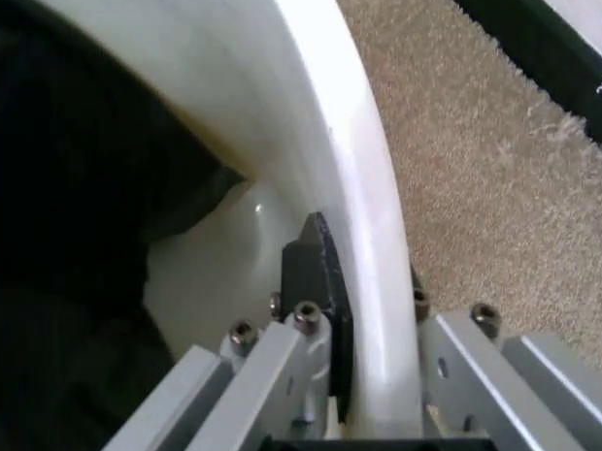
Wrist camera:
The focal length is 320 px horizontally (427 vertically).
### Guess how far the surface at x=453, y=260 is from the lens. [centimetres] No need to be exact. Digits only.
32

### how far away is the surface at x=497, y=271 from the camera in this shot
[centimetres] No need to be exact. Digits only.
32

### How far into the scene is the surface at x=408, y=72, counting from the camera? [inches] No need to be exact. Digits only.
13

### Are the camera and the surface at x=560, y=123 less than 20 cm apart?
no

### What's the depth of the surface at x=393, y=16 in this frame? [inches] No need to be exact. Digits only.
13

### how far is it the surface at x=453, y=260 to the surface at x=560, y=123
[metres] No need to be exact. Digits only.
0.15

